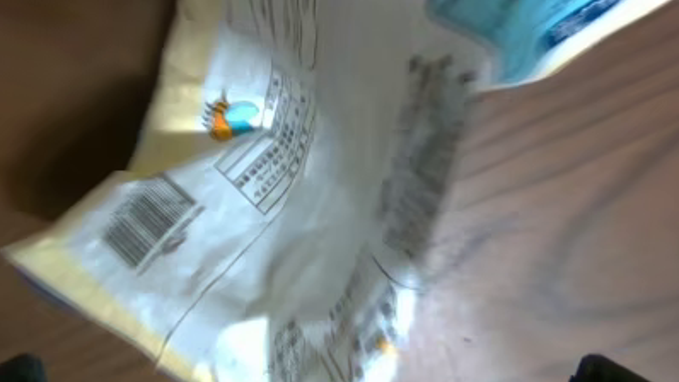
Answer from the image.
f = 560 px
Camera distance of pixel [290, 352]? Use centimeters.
14.3 centimeters

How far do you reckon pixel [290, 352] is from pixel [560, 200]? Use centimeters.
12.3 centimeters

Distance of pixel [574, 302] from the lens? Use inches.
8.9 inches

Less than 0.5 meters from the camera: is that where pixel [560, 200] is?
yes

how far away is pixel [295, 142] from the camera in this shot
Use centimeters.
14.6 centimeters

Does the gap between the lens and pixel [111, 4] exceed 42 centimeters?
no

